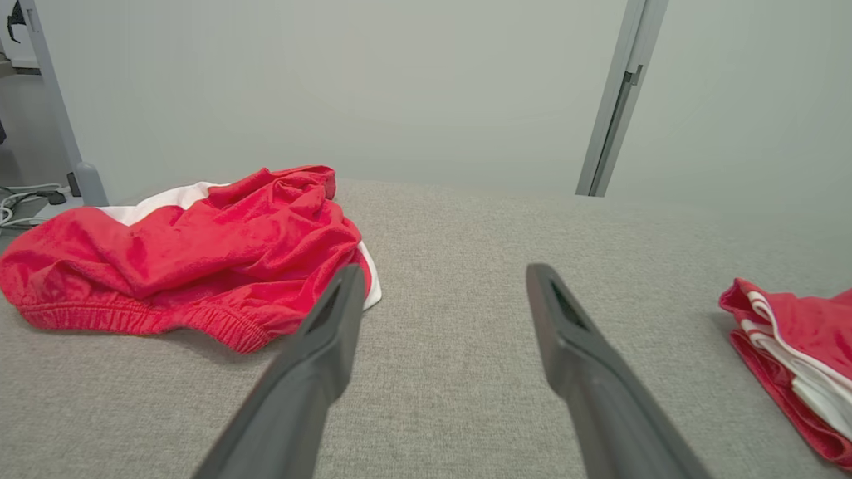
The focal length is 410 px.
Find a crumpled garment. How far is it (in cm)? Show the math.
Position in the image: (190, 253)
Edges: (18, 311), (361, 238)
Size in pixels = sqrt((361 - 18)^2 + (311 - 238)^2) = 351 px
True size ≈ 21.1 cm
Distance = focal length * true size / size in pixels = 410 * 21.1 / 351 = 24.6 cm
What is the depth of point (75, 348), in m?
0.23
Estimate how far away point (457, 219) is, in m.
0.41
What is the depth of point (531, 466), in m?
0.20
